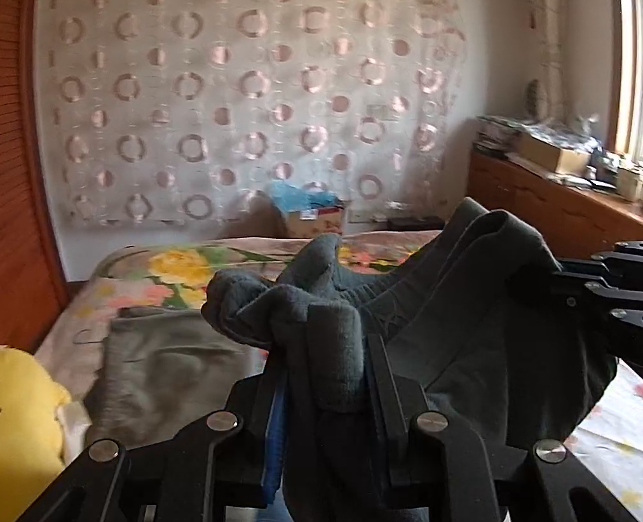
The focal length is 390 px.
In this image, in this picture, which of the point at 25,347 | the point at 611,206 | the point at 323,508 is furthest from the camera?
the point at 611,206

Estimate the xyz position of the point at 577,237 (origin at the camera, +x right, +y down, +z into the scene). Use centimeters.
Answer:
(119.8, -10.8, 156.1)

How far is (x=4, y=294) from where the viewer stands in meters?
0.761

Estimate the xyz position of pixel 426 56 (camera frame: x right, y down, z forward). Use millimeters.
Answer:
(606, -1182, 2001)

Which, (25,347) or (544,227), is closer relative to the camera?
(25,347)

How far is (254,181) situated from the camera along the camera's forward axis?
2.127m

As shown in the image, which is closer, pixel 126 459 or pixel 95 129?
pixel 126 459

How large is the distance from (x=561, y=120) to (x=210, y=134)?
2013 millimetres

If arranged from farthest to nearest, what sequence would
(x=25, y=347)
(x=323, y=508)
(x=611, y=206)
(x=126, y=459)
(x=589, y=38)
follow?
1. (x=589, y=38)
2. (x=611, y=206)
3. (x=25, y=347)
4. (x=323, y=508)
5. (x=126, y=459)

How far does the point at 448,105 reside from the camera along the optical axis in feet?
7.040

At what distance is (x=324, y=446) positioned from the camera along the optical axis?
0.095m

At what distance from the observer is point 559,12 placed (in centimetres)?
163.8

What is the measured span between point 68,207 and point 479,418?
234.8 cm

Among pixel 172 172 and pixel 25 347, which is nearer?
pixel 25 347

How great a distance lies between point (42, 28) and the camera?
1.437 meters

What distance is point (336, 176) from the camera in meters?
2.220

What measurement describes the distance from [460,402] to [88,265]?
241.5 centimetres

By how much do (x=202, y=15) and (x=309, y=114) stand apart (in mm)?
809

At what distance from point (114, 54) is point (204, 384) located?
2.027 m

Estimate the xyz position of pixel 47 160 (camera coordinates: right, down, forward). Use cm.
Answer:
(-152.9, -55.2, 176.4)

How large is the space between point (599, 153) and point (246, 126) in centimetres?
191.8

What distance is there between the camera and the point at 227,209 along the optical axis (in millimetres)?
2143

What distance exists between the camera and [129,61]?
1670mm
